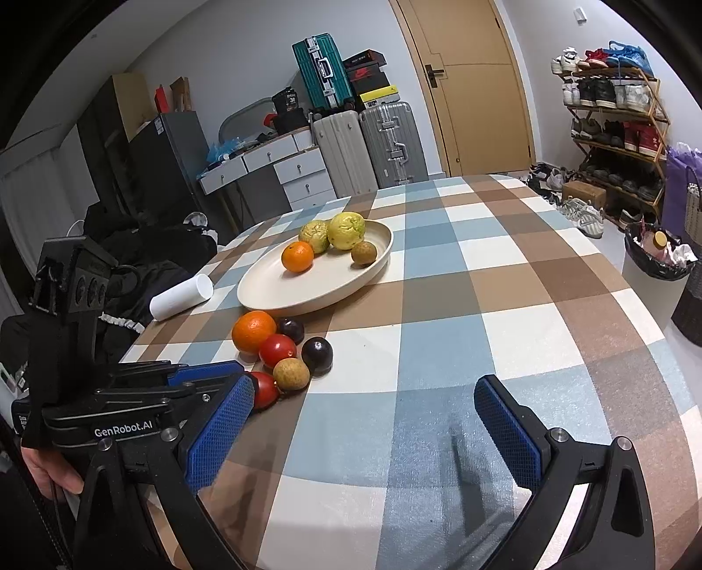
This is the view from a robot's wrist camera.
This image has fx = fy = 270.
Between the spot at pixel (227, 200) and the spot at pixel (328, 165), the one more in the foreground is the spot at pixel (328, 165).
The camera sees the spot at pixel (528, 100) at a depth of 154.5 cm.
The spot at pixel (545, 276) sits 21.1 cm from the camera.
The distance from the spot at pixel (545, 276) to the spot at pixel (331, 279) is 22.8 cm.
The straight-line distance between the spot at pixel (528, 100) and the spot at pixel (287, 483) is 282.9 cm.
